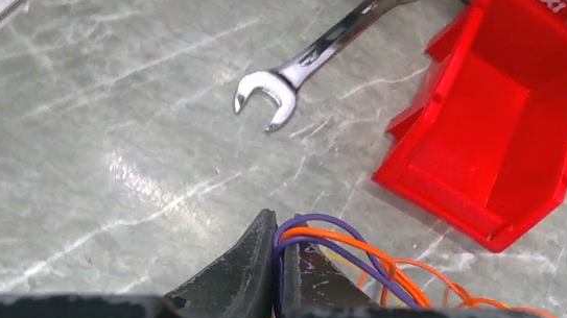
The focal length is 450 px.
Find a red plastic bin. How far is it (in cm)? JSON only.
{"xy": [487, 133], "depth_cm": 40.5}
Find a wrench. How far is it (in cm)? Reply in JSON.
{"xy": [277, 81], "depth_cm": 36.1}
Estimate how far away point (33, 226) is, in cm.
30.3
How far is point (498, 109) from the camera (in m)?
0.414
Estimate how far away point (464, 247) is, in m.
0.379
